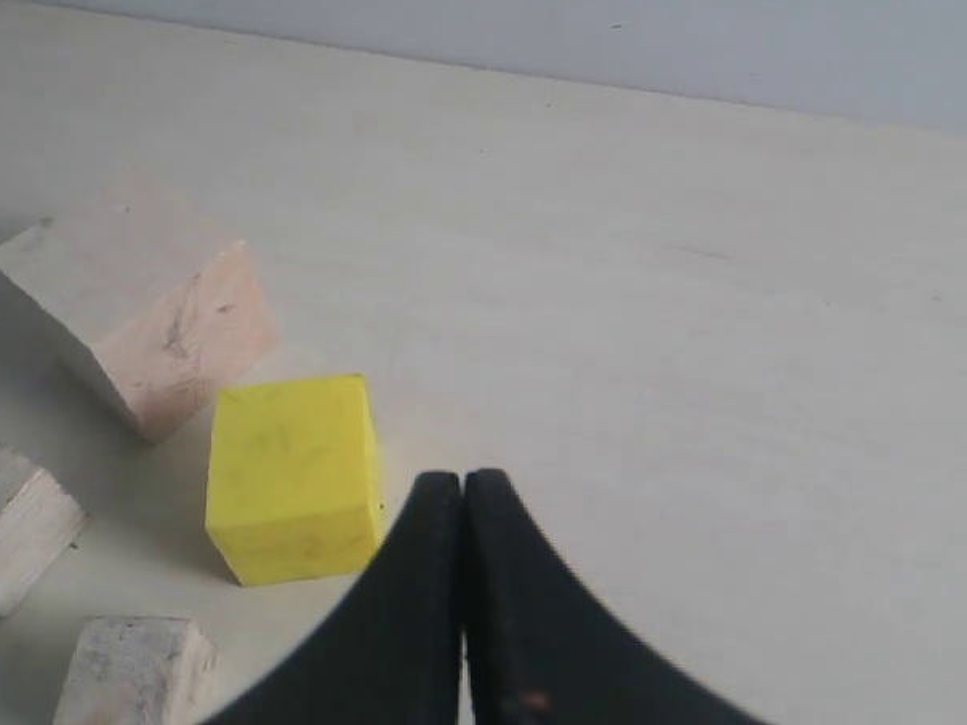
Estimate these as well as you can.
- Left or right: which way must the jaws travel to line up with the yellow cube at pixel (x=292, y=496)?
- With respect to the fingers, the yellow cube at pixel (x=292, y=496) is located on the left.
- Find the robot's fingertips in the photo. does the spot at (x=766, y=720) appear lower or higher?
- The spot at (x=766, y=720) is lower in the photo.
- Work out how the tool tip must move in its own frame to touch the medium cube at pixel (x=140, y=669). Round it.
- In the tool frame, the offset from the fingertips to the medium cube at pixel (x=140, y=669) is 11 cm left, 14 cm down and 12 cm forward.
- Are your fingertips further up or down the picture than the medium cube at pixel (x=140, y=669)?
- In the picture, the fingertips appear further up.
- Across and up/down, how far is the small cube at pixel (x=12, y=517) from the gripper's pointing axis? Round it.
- The sideways and vertical offset from the gripper's axis to the small cube at pixel (x=12, y=517) is 17 cm left and 11 cm down.
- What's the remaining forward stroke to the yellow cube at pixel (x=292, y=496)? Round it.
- The axial distance from the jaws to the yellow cube at pixel (x=292, y=496) is 15 cm.
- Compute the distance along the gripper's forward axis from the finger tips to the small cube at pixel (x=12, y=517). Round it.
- Moving straight along its axis, the tool tip reaches the level of the small cube at pixel (x=12, y=517) after 16 cm.
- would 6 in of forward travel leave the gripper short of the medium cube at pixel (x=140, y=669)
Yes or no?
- No
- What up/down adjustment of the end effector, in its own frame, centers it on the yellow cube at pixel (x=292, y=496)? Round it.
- The up/down offset of the yellow cube at pixel (x=292, y=496) from the tool axis, in gripper coordinates, is 9 cm down.
